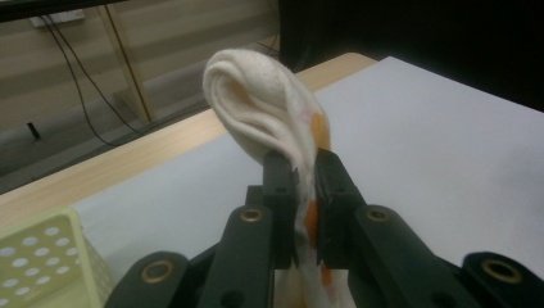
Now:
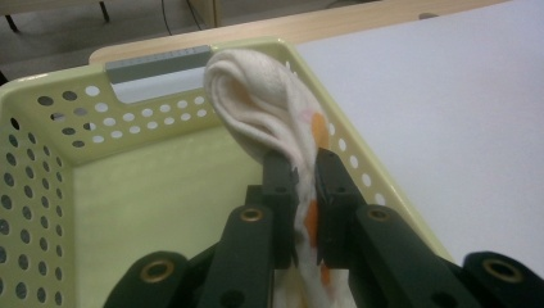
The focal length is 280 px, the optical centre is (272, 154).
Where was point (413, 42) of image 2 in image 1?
hidden
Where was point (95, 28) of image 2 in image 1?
[24, 148]
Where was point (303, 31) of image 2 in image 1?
[169, 145]
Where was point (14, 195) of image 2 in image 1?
out of view
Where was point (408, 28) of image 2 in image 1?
hidden
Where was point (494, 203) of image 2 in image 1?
out of view
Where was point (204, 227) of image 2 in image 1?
out of view
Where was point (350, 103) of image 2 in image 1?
[198, 226]
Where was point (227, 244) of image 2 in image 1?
on the gripper
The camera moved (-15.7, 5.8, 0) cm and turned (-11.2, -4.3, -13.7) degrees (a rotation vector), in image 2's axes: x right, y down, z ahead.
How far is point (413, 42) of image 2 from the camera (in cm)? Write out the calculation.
Same point in image 1: hidden, so can't triangulate
Estimated depth ≈ 40.2 cm
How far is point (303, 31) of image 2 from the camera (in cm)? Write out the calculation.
Same point in image 1: (169, 145)
Lens distortion: small
Without the rotation = (169, 145) rotated by (11.2, 4.3, 13.7) degrees = (201, 68)
Disparity in x = 201 - 303 = -102 px
Pixels from centre = 201 - 272 = -71 px
Depth = (focal length × move right - pixels from centre × move ahead) / disparity = (280 × (-15.7) - (-71) × 0) / (-102) = (-4396 - 0) / (-102) = -4396 / (-102) = 43.1 cm
